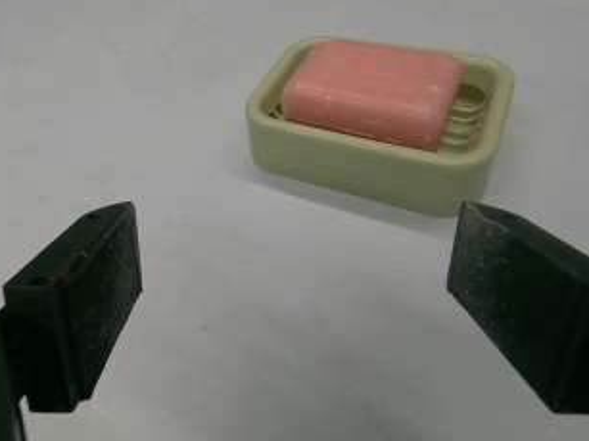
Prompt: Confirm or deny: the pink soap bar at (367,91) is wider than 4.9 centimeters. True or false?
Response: True.

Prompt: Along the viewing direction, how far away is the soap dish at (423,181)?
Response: 185 millimeters.

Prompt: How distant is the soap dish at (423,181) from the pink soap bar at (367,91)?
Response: 48 millimeters.

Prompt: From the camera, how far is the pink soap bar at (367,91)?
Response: 190 millimeters.

